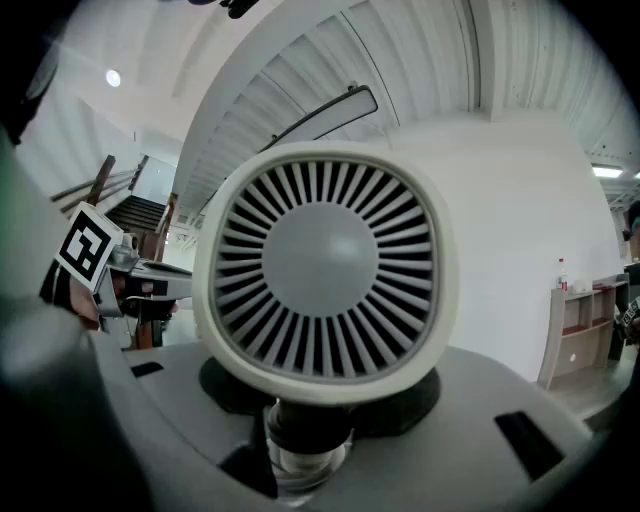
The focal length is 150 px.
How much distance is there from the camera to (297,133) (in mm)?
946

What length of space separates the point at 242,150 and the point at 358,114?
4.299 feet

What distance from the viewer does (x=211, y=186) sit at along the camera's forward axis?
1.981 meters

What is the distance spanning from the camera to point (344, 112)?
0.767 meters

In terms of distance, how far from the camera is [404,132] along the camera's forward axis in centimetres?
101.5

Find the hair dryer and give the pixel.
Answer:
(325, 269)

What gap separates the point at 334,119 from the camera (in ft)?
2.705

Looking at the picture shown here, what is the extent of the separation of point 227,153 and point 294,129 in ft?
3.458

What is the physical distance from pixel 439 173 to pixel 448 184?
0.108 meters

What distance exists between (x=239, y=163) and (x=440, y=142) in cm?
209.6

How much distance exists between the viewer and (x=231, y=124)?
1042 mm

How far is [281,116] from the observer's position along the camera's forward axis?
1.047 meters

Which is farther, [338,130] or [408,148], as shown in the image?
[338,130]

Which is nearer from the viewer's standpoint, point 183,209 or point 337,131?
point 337,131

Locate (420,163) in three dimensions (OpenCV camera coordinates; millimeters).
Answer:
(727, -661, 913)

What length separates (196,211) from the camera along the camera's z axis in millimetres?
2688

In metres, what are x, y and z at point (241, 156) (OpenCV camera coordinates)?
(-0.950, -1.129, 1.479)
